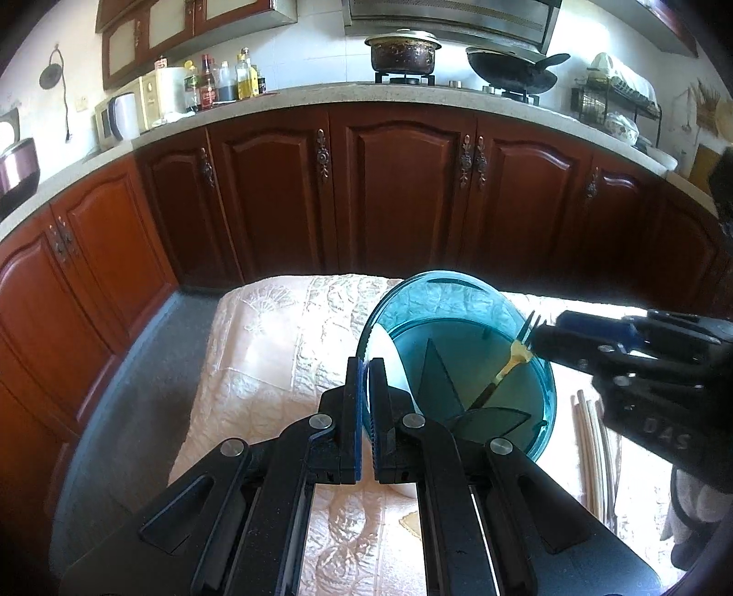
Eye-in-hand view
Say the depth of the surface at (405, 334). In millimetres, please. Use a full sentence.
In this image, the depth of the surface at (405, 334) is roughly 175 mm.

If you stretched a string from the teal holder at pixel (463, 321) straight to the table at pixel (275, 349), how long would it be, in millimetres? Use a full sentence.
The actual distance between the teal holder at pixel (463, 321) and the table at pixel (275, 349) is close to 174 mm.

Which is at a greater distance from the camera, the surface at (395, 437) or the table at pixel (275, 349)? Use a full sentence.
Looking at the surface at (395, 437) and the table at pixel (275, 349), the one further back is the table at pixel (275, 349).

